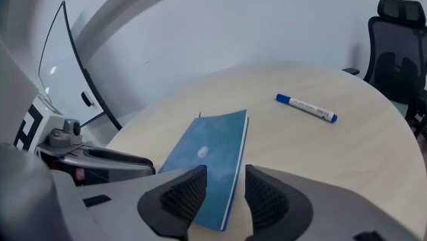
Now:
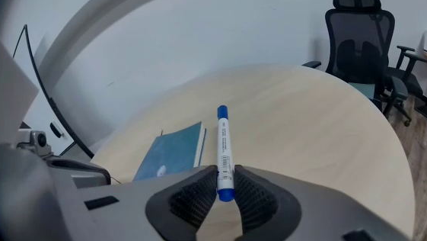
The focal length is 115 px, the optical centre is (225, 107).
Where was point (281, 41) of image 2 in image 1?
[321, 42]
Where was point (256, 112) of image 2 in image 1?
[299, 110]
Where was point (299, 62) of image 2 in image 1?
[338, 67]
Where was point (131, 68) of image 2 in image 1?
[169, 51]
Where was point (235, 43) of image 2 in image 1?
[275, 38]
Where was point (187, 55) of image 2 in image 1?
[226, 44]
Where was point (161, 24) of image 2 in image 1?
[203, 11]
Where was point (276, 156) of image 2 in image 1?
[317, 153]
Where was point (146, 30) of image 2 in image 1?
[187, 16]
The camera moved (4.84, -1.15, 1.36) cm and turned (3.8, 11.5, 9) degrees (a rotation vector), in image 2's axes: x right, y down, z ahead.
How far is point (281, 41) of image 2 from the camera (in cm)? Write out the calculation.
In image 1: (321, 42)
Lens distortion: too large to triangulate
Depth: about 80.4 cm
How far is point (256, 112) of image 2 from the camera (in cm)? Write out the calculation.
In image 1: (299, 110)
Lens distortion: too large to triangulate
Depth: about 25.3 cm
